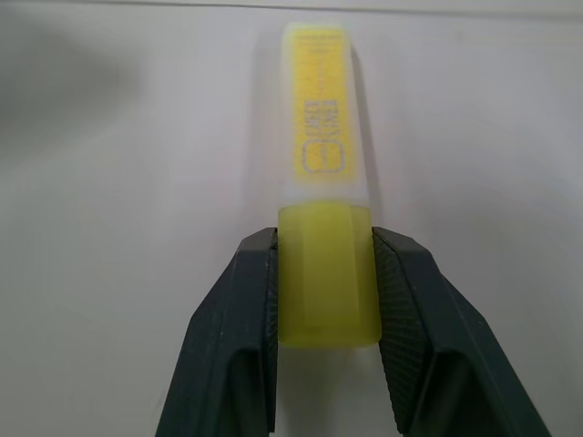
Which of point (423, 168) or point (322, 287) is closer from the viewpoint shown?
point (322, 287)

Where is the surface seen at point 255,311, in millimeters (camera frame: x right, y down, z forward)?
(-6, 16, 63)

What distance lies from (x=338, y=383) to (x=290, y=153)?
61mm

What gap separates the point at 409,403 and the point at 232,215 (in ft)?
0.241

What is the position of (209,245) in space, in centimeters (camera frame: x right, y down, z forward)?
(-2.4, 0.8, 11.1)

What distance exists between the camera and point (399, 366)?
0.228 feet

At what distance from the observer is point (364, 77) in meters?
0.149

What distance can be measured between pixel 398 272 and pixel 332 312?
0.68 inches

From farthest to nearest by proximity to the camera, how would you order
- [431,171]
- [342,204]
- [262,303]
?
[431,171] > [342,204] > [262,303]

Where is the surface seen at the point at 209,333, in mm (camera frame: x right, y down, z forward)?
(-13, 20, 62)

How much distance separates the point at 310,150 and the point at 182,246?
49mm

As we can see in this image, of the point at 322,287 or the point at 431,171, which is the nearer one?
the point at 322,287

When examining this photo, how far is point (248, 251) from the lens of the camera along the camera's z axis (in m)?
0.076

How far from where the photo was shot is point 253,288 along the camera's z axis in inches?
2.64

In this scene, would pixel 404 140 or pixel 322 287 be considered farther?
pixel 404 140

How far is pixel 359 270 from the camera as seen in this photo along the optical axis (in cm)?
8.4

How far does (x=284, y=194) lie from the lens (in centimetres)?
9.5

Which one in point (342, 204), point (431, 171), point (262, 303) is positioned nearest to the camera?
point (262, 303)

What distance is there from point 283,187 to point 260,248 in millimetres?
24

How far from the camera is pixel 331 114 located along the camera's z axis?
10.4 centimetres

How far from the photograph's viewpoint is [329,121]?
0.103m

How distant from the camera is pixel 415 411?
65 mm

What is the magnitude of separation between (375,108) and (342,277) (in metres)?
0.085
